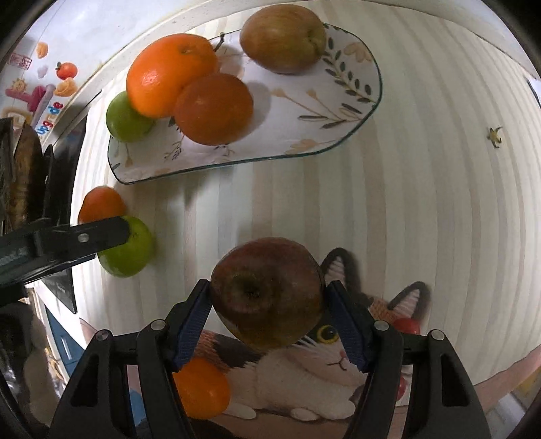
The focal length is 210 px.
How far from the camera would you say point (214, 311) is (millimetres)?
About 162 millimetres.
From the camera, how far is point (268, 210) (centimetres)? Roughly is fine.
About 15 centimetres.
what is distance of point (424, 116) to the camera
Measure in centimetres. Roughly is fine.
About 12 centimetres.
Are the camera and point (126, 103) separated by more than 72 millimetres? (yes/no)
Yes.
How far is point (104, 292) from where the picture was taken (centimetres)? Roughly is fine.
About 21 centimetres.
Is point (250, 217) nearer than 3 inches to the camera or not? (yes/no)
No.
